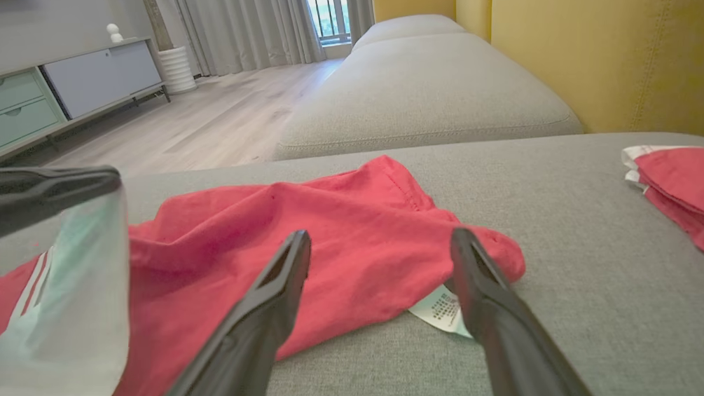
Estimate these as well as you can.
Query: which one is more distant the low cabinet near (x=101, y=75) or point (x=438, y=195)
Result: The low cabinet near (x=101, y=75)
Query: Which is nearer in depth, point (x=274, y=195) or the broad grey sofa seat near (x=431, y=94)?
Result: Point (x=274, y=195)
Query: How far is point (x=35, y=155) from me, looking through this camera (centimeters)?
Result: 209.9 centimeters
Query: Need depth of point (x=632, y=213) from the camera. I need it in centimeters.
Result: 23.5 centimeters
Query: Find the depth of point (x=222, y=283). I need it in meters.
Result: 0.218 meters
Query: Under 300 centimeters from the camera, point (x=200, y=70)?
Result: No
